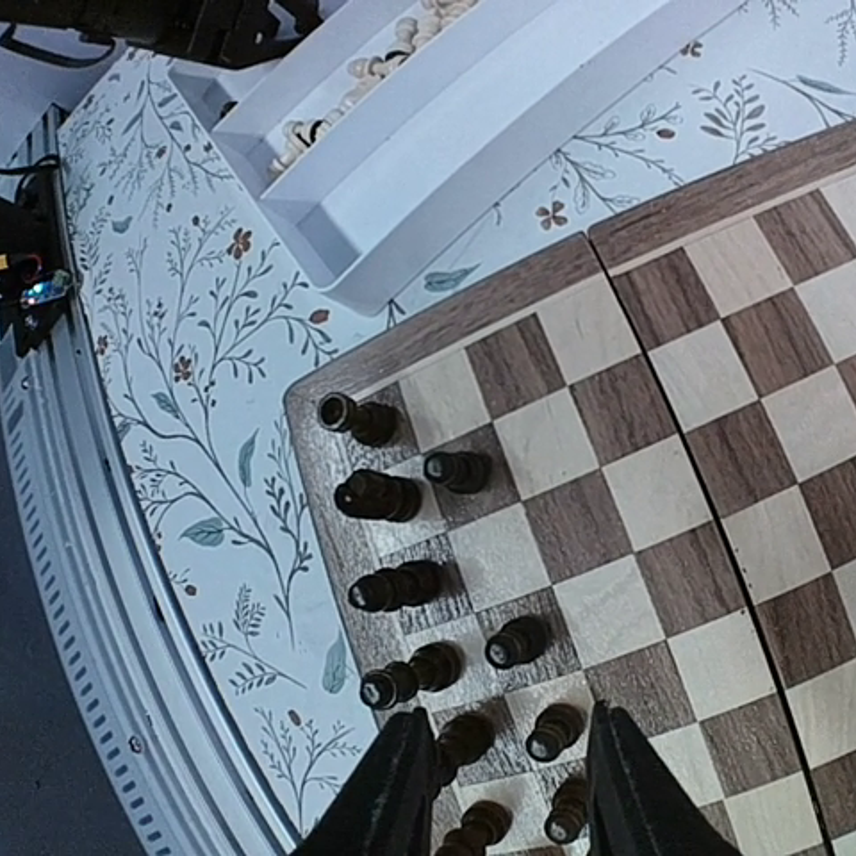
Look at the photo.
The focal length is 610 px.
range to the board near (771,503) from gripper tips (inches) = 4.9
range to the dark pawn near (371,423) from gripper tips (inches) = 5.7
